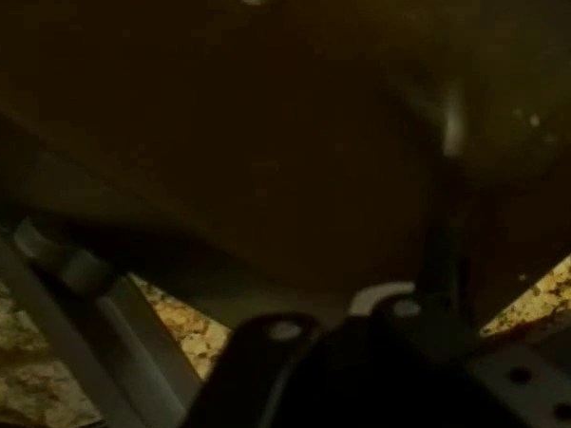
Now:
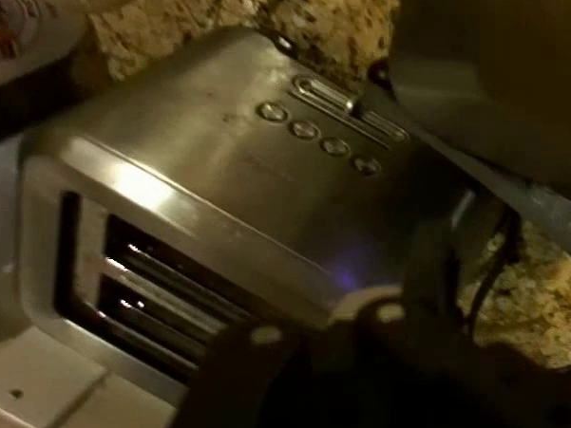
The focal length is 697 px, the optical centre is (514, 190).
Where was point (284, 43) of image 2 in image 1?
out of view
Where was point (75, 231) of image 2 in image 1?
out of view
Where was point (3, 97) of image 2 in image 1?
out of view
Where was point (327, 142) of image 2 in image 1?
out of view
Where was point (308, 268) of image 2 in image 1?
out of view
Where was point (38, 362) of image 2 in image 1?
out of view
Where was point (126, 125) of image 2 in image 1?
out of view
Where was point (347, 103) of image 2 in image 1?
out of view
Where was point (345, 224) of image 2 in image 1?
out of view
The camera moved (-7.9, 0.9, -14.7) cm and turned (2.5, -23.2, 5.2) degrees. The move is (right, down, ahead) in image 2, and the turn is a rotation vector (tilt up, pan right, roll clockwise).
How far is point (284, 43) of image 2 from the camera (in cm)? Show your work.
Match in image 1: out of view, so can't triangulate
Estimated depth ≈ 53.6 cm
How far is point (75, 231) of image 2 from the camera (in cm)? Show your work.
Match in image 1: out of view, so can't triangulate
Estimated depth ≈ 42.1 cm
